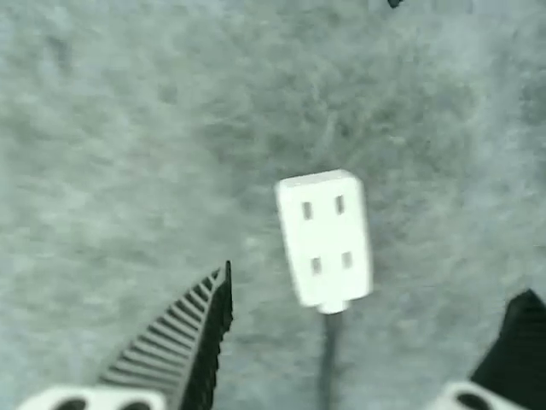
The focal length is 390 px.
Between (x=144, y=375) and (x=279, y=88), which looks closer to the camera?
(x=144, y=375)

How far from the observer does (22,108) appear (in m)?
0.123

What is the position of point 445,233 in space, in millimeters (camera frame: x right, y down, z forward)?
(67, 11, 146)

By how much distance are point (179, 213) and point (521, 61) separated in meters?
0.123

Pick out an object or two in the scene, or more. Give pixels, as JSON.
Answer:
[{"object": "white rectangular plastic outlet socket", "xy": [323, 238]}]

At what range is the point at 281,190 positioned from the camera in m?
0.134

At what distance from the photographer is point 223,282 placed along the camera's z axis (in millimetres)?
114

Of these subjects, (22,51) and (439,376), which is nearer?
(22,51)

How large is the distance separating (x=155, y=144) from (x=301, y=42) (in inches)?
2.23

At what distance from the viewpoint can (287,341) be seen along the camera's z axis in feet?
0.532

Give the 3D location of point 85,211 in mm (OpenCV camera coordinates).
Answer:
(-64, 3, 137)

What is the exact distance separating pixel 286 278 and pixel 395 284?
0.044 metres

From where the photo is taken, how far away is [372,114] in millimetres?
128

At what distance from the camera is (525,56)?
0.122 m

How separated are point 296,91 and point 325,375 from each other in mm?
121

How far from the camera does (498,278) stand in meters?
0.154

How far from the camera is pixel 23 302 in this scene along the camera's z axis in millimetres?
150
